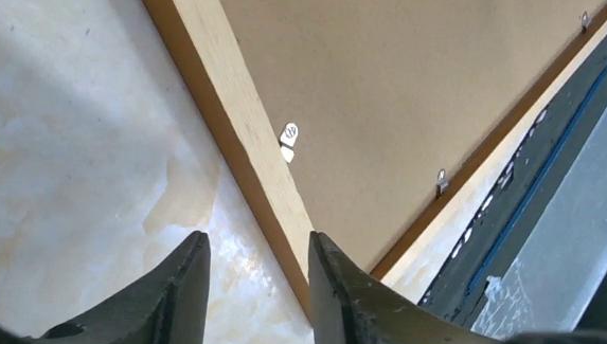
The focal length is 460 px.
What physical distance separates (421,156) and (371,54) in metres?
0.081

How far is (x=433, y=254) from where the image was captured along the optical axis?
1.163 feet

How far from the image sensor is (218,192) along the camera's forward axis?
18.8cm

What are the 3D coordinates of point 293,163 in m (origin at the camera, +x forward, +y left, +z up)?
(0.201, 0.005, 0.004)

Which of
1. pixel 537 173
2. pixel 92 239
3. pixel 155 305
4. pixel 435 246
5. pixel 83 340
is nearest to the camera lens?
pixel 83 340

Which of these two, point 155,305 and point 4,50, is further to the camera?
point 4,50

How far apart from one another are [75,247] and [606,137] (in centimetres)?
58.9

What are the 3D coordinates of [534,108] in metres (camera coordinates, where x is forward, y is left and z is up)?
(0.349, -0.166, 0.046)

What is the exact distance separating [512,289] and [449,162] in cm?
26.6

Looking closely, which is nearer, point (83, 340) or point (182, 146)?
point (83, 340)

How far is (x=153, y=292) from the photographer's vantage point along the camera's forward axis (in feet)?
0.300

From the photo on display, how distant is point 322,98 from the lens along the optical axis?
202 mm

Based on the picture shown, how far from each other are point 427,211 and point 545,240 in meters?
0.297

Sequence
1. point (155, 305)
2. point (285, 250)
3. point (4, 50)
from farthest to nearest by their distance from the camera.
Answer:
point (285, 250) > point (4, 50) > point (155, 305)

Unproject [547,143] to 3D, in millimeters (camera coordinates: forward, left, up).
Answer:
(444, -223, 26)

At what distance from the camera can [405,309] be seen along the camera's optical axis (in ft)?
0.289

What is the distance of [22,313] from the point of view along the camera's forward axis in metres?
0.143

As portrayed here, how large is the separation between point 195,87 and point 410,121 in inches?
5.38

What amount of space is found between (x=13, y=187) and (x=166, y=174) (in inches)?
2.07

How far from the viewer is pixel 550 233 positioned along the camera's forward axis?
525 mm

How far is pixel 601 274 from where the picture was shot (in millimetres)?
822

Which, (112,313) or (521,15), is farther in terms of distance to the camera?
(521,15)

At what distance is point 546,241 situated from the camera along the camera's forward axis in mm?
526
